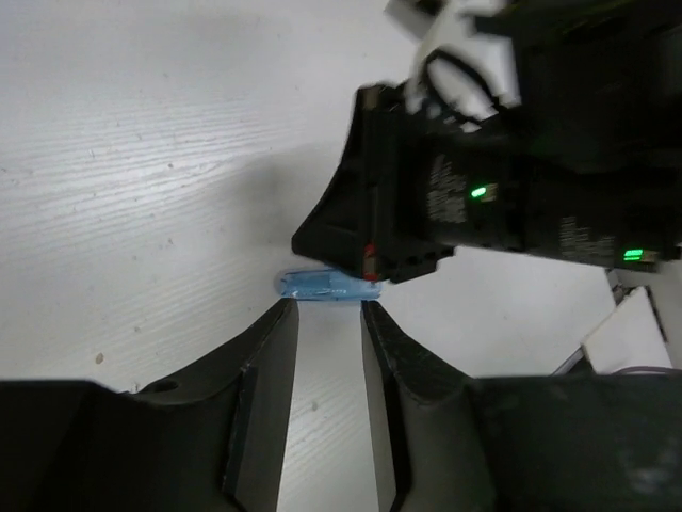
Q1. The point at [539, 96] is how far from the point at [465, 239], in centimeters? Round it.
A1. Approximately 8 centimeters

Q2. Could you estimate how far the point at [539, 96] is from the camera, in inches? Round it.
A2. Approximately 5 inches

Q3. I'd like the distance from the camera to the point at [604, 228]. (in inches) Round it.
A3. Approximately 6 inches

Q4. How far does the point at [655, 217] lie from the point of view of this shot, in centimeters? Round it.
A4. Approximately 14 centimeters

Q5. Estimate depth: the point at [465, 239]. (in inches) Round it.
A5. Approximately 8 inches

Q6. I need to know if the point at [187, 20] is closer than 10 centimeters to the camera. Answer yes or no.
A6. No

